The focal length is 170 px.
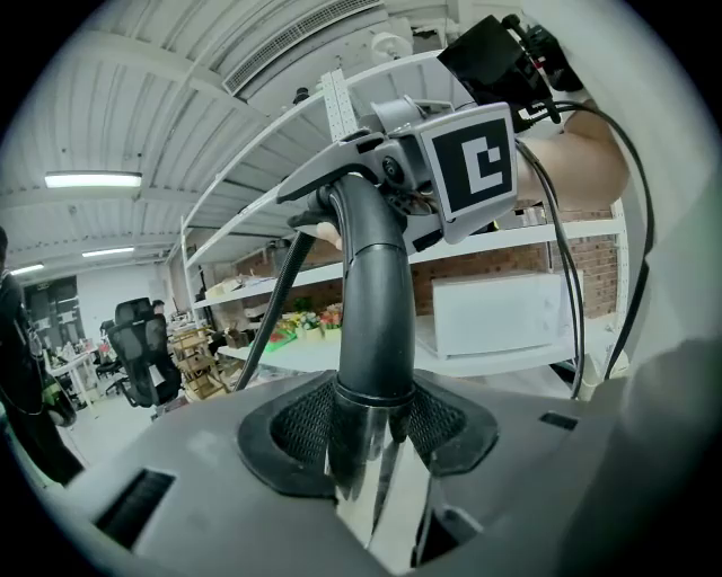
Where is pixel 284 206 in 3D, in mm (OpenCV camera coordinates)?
(-449, -449, 846)

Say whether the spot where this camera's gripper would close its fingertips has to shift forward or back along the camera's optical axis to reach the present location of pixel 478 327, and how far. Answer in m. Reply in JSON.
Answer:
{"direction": "forward", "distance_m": 0.387}

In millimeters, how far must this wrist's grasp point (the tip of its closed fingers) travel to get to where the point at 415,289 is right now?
1110

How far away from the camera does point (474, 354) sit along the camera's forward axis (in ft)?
1.73

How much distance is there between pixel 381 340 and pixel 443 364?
58.6cm

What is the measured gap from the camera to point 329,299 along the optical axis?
1.43m

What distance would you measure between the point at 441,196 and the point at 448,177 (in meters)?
0.01

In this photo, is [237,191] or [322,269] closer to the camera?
[322,269]

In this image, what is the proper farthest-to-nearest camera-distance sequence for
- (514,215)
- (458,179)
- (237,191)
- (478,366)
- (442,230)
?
(237,191)
(478,366)
(514,215)
(442,230)
(458,179)

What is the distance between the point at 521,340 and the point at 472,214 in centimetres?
62.6

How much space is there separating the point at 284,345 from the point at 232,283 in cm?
64.1

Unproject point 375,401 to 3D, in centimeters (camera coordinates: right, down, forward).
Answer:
(0.5, 6.2, 8.2)

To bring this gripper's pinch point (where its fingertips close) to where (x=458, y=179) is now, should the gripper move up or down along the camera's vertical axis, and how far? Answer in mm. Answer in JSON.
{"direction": "up", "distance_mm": 113}

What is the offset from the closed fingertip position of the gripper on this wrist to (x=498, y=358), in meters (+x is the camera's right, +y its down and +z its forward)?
(0.441, 0.190, 0.364)

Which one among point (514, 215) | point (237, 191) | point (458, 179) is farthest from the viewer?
point (237, 191)

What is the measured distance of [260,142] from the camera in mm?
694

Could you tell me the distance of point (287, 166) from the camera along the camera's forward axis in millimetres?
1034

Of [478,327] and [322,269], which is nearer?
[478,327]

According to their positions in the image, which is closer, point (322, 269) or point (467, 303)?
point (467, 303)

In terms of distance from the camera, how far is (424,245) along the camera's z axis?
11.8 centimetres

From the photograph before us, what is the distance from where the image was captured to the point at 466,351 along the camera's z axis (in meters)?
0.52

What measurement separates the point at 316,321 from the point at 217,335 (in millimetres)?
1226

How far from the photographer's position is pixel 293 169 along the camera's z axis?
3.613 feet

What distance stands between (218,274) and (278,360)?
222.9 centimetres

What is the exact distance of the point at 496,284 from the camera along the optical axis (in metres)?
0.46

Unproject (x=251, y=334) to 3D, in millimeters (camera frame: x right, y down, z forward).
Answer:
(-861, 350, 1121)

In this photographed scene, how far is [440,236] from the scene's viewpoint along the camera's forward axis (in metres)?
0.11
